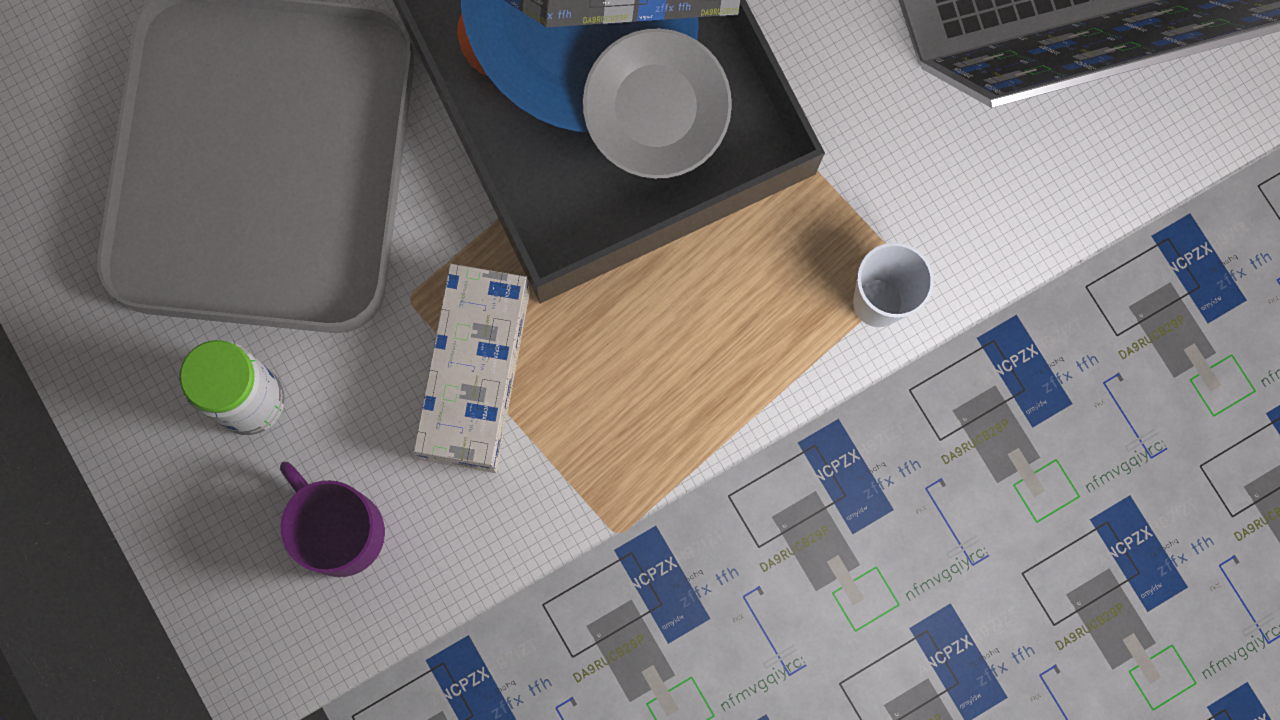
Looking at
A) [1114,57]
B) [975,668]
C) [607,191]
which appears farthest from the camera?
[975,668]

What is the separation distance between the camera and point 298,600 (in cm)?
163.0

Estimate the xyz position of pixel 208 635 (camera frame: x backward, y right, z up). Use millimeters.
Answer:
(-1623, -403, -257)

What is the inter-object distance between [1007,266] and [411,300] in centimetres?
58.2

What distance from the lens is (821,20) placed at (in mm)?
1738

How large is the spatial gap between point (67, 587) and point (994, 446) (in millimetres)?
1302

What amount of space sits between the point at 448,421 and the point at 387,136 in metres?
0.308

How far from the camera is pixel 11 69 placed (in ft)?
5.615

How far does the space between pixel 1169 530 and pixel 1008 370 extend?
0.968 ft

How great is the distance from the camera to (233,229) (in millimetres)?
1686

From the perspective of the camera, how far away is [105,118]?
1705 millimetres

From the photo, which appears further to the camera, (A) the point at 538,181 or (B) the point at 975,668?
(B) the point at 975,668

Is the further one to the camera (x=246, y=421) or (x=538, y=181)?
(x=538, y=181)

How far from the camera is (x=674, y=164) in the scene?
1.646 metres

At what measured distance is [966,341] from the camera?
2.321 m

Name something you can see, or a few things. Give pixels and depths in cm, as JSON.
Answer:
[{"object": "plate", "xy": [657, 103], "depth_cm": 165.6}, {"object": "mug", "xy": [330, 526], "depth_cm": 163.8}]

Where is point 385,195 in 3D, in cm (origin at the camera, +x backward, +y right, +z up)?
(-169.5, -24.8, 16.0)

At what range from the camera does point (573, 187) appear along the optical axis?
170.0 cm
